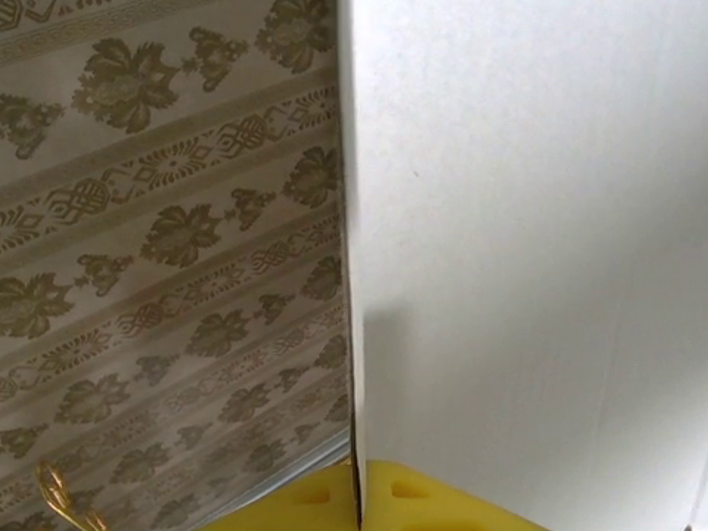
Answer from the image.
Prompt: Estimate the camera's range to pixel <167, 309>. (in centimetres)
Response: 53.6

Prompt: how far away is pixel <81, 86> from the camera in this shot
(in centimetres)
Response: 37.7

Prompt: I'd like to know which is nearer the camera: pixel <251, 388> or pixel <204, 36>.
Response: pixel <204, 36>

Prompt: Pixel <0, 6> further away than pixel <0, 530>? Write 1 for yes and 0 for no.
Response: 0

